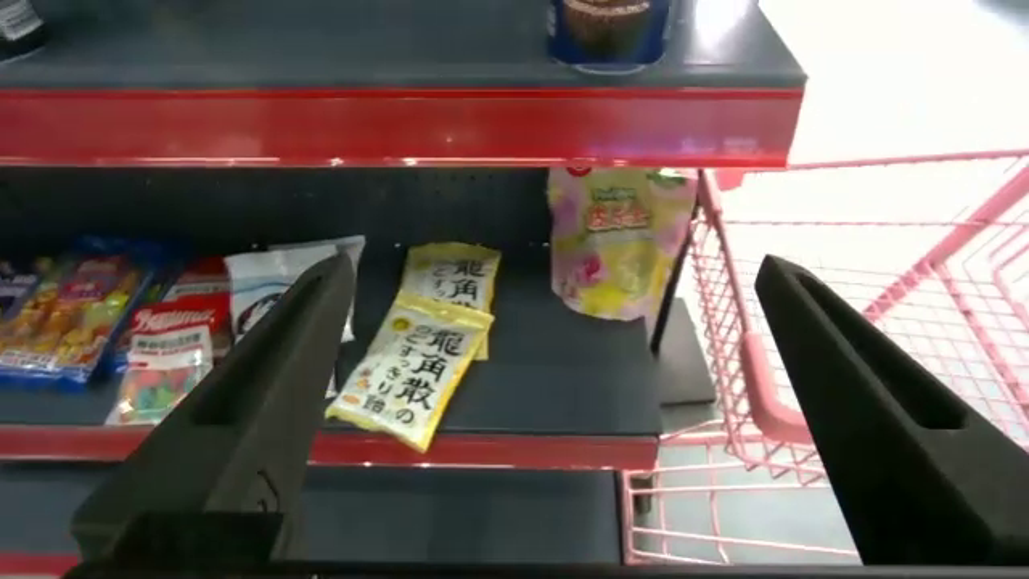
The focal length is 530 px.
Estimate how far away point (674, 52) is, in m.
0.283
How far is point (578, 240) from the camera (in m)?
0.662
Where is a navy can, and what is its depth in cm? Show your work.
Location: (608, 32)
Edge pixels: (549, 36), (668, 36)
Size in pixels = 668 - 549 = 119 px
True size: about 6.0 cm
Distance from the camera = focal length * true size / size in pixels = 530 * 6.0 / 119 = 26.7 cm
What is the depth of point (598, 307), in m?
0.704
